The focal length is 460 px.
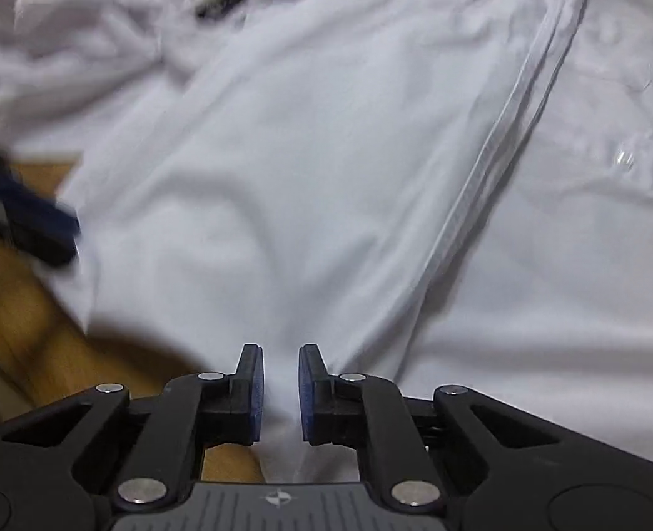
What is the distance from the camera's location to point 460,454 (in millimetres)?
74

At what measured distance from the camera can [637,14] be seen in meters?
0.297

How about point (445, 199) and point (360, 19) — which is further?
point (360, 19)

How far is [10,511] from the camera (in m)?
0.045

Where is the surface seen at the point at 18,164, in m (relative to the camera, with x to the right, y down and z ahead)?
(-0.223, -0.073, 0.285)

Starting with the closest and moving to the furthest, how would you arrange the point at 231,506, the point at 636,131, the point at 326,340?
the point at 231,506, the point at 326,340, the point at 636,131

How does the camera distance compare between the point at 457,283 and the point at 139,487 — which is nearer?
the point at 139,487

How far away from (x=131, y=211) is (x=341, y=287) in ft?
0.396

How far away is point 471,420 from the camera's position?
0.078 m

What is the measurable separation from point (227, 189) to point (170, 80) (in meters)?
0.151

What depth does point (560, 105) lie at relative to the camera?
24.5cm

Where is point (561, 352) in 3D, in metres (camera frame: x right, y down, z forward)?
(0.096, 0.035, 0.173)

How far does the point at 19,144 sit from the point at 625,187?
397 millimetres

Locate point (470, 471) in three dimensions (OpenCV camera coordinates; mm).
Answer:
(24, 33, 70)

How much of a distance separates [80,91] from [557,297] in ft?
1.089

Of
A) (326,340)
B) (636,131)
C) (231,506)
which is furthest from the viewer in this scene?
(636,131)

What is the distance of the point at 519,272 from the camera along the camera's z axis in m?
0.197

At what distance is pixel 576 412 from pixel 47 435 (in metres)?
0.172

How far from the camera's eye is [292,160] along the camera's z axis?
0.696 feet

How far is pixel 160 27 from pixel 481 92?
0.832 feet

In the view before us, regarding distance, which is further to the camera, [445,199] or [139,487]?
[445,199]

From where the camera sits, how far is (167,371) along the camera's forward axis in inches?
7.69

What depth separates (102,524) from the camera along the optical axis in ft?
0.163
